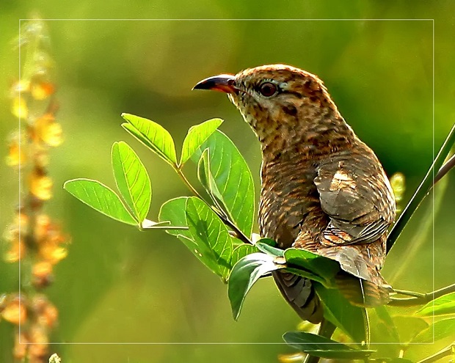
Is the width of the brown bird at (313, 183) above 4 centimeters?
yes
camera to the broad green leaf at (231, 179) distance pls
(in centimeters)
The camera is separated from the broad green leaf at (231, 179) by 52.8 centimeters.
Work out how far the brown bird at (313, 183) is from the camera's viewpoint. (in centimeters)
Relative to the camera, the brown bird at (313, 183) sits at a depth of 54.6 centimeters.
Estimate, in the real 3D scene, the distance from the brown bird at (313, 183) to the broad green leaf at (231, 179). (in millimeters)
The broad green leaf at (231, 179) lies at a distance from the brown bird at (313, 183) of about 47 millimeters.
